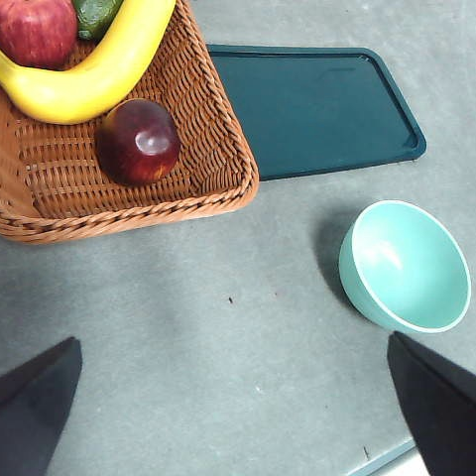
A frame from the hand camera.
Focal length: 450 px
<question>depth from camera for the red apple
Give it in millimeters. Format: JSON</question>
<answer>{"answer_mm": 325}</answer>
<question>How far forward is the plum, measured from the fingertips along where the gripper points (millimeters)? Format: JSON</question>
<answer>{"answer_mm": 222}</answer>
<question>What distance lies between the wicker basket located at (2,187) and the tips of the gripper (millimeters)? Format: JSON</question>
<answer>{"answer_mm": 229}</answer>
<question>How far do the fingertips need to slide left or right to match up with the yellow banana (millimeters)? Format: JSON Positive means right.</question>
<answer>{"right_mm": -119}</answer>
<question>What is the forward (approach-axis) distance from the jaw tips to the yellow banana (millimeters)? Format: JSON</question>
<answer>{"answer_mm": 260}</answer>
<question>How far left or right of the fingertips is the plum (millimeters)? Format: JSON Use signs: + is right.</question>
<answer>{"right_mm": -72}</answer>
